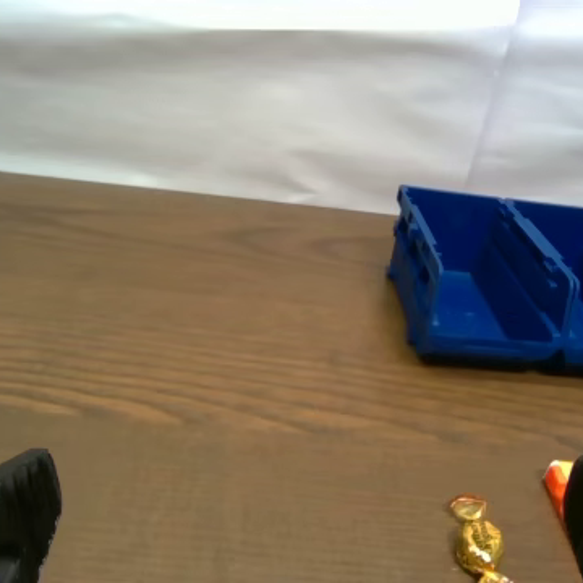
Prompt: Tell me which way, left or right, the TCP should go for the gold candy at (480, 541).
Response: right

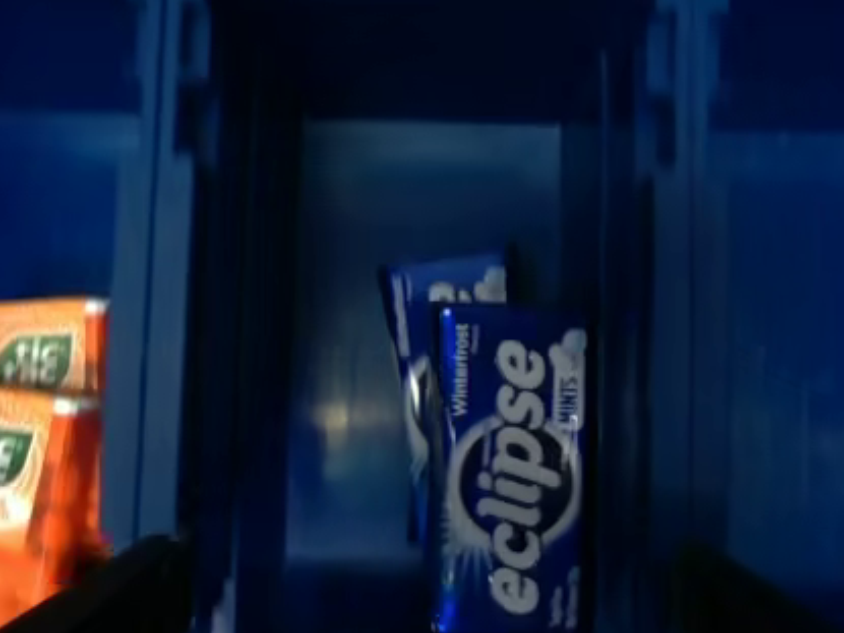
Prompt: Tell me which way, left or right, the TCP should go for the blue pack at (509, 430).
Response: right

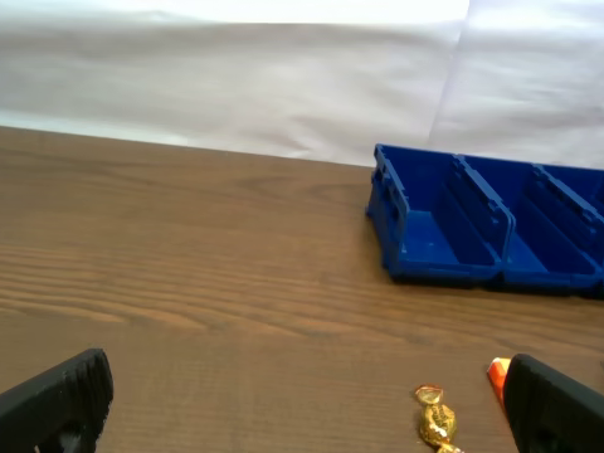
Prompt: Tell me which way, left or right, the TCP should go for the gold candy at (438, 420).
Response: right

